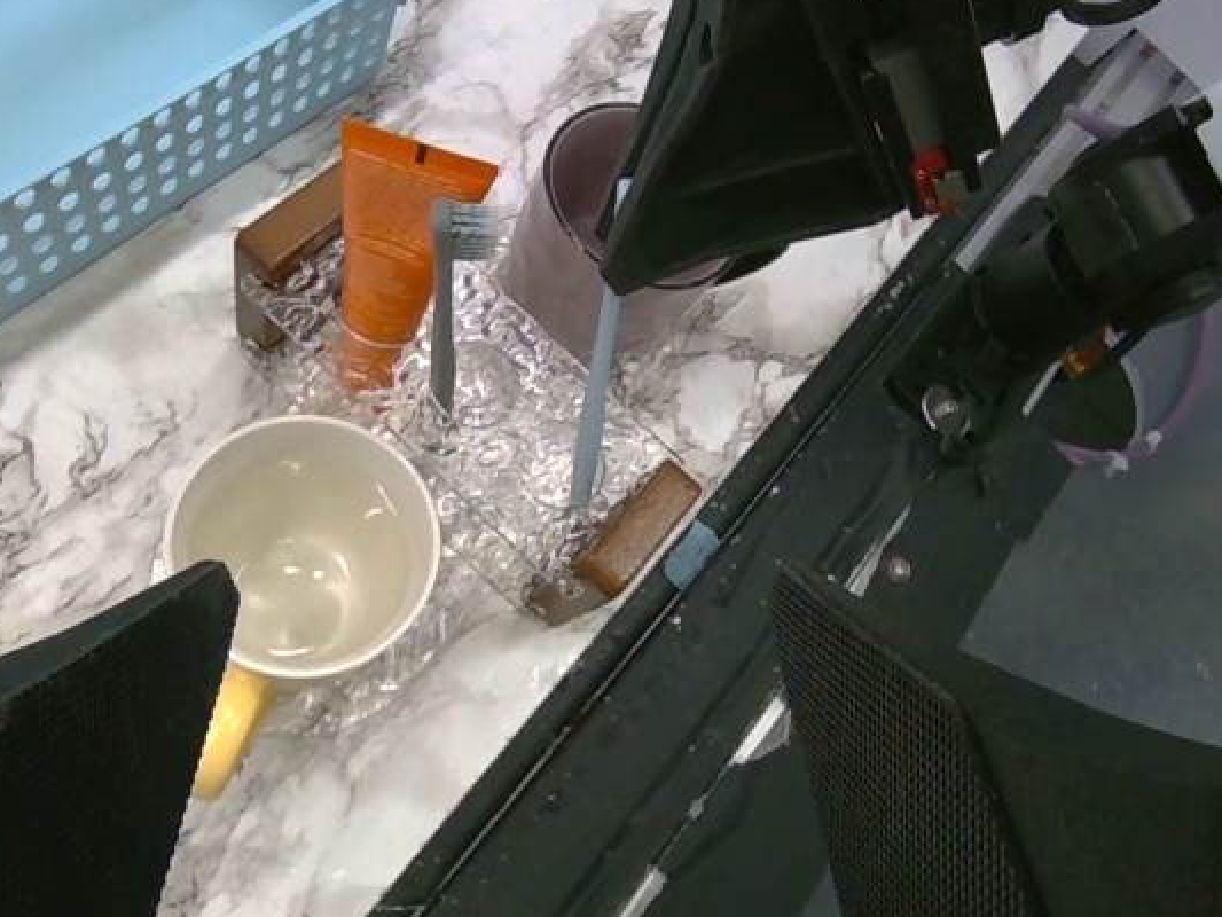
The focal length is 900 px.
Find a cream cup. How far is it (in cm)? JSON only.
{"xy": [317, 516], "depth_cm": 34.0}
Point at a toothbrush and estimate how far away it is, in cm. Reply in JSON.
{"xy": [466, 230], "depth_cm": 22.3}
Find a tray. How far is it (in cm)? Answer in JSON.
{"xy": [42, 76], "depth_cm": 40.2}
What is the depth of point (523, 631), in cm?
38.8
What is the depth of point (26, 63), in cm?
40.2
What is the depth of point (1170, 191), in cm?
39.1
